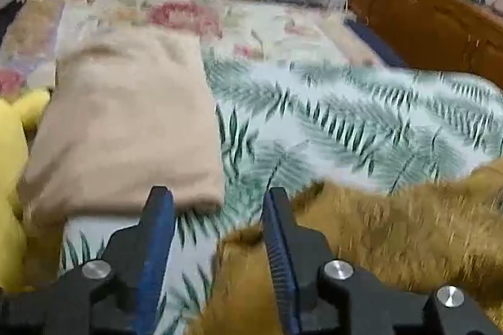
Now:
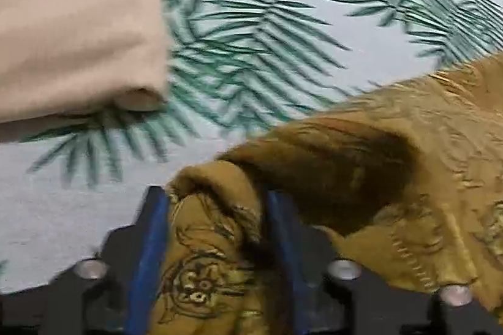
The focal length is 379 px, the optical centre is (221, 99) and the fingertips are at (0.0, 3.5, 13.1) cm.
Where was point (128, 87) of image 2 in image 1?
[203, 199]
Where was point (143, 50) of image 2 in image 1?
[211, 179]
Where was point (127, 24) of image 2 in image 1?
[202, 164]
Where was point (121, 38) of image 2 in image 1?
[199, 171]
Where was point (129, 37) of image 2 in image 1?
[204, 171]
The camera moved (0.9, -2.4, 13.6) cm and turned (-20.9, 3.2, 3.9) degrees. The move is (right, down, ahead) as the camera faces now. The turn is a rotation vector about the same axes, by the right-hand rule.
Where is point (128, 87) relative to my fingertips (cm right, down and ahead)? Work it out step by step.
In image 1: (203, 199)
Lens distortion: small
Without the rotation = (203, 199) rotated by (20.9, -3.2, -3.9) degrees = (184, 60)
Shift in x = 184 - 128 = 56 px
Pixels from centre = 184 - 221 = -37 px
Depth = (focal length * move right - pixels from centre * move ahead) / shift = (379 * 0.9 - (-37) * 13.6) / 56 = (341.1 - (-503.2)) / 56 = 844.3 / 56 = 15.1 cm
Right of the camera = (x - centre x) * depth / focal length = (128 - 221) * 15.1 / 379 = -3.7 cm
Down from the camera = (y - centre y) * depth / focal length = (87 - 99) * 15.1 / 379 = -0.5 cm
From the fingertips = (right, down, depth) - fingertips = (-3.7, -0.5, 15.1) - (0.0, 3.5, 13.1) = (-3.7, -4.0, 2.0) cm
If I closed now, would that point be between the fingertips? no
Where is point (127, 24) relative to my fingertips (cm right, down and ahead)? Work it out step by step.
In image 1: (202, 164)
Lens distortion: too large to triangulate
Depth by eye ~ 15.6 cm
Right of the camera ~ -4.0 cm
Down from the camera ~ -3.2 cm
From the fingertips = (right, down, depth) - fingertips = (-4.0, -3.2, 15.6) - (0.0, 3.5, 13.1) = (-4.0, -6.7, 2.5) cm
If I closed now, would that point be between the fingertips? no
